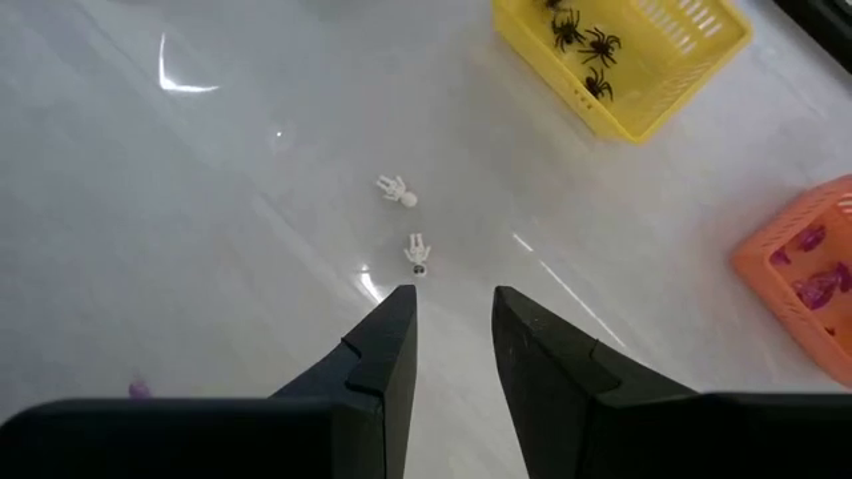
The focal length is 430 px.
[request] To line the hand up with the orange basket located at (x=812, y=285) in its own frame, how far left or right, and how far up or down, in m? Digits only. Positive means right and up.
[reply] (0.294, -0.098)
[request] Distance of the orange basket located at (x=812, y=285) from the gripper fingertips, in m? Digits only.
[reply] 0.373
